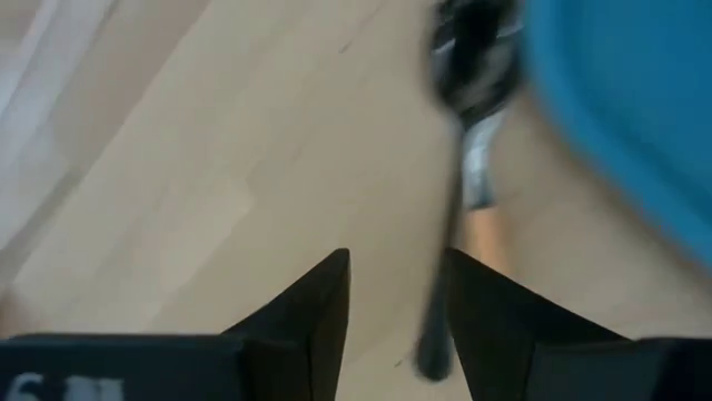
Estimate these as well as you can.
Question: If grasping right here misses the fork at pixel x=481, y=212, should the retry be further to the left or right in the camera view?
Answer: right

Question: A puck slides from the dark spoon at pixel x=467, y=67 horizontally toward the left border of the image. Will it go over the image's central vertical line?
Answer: yes

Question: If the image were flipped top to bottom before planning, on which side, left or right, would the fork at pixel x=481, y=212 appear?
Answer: right

